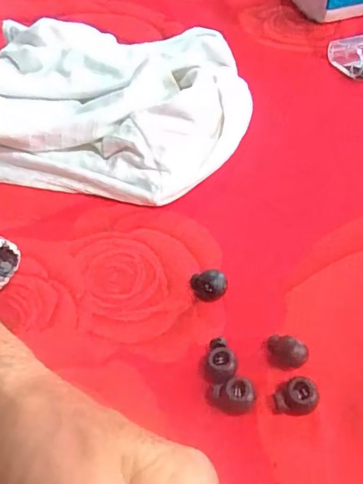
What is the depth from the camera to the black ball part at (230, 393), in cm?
22.1
